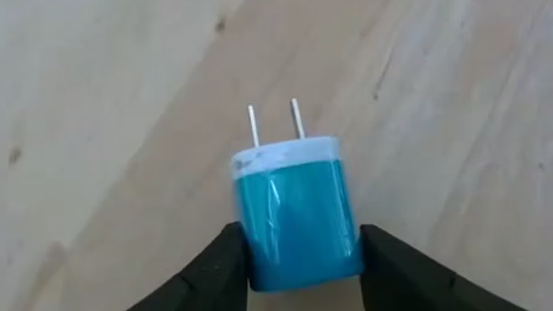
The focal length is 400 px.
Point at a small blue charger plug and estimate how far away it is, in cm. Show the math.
Location: (291, 221)
Edges: (238, 205), (346, 183)
Apparent span = √((346 - 238)² + (205 - 183)²) = 110 px
Real span ≈ 2.6 cm
Distance from the camera = focal length × real span / apparent span = 400 × 2.6 / 110 = 9.5 cm
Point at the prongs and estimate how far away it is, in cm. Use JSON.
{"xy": [299, 120], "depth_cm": 12.0}
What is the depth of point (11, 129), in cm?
12.9
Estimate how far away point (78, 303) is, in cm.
11.2
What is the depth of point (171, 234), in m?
0.115
